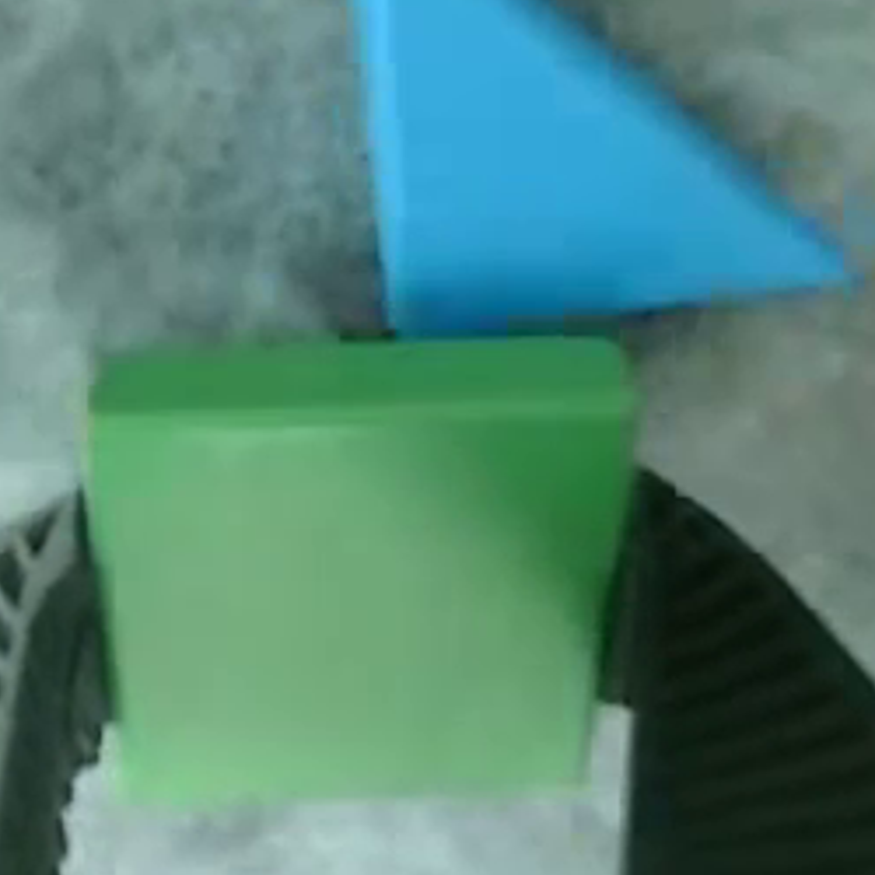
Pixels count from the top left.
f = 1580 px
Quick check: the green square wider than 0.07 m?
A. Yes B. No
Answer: B
